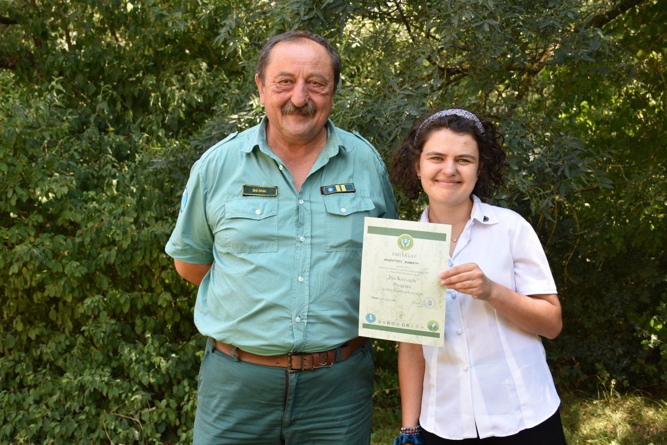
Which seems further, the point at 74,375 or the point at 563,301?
the point at 563,301

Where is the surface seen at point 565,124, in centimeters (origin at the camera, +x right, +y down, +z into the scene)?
(182, -77, 517)

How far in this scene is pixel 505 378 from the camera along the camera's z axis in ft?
7.34

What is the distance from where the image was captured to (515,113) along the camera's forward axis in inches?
162

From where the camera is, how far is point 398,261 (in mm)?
2272

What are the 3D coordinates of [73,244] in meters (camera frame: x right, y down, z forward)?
(-1.99, 0.17, 5.04)

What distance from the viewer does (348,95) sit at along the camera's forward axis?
13.0 ft

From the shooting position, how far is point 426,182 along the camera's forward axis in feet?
7.63

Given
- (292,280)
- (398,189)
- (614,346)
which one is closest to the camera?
(292,280)

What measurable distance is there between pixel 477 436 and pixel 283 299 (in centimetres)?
84

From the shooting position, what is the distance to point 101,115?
5649 millimetres

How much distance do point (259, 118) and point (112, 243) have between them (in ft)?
5.45

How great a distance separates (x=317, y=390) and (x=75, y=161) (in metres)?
3.54

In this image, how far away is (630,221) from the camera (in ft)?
16.9

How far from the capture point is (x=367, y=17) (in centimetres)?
429

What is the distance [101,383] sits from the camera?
5.07 m

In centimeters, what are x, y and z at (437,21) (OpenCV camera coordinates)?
(60, -117, 384)

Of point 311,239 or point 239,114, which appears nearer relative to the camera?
point 311,239

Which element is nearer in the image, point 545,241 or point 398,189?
point 398,189

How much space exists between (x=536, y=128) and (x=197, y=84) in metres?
2.74

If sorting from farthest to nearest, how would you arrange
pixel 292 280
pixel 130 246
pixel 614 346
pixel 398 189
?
pixel 614 346 → pixel 130 246 → pixel 398 189 → pixel 292 280

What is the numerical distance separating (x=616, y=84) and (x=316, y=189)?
320 cm

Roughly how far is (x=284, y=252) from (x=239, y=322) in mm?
315
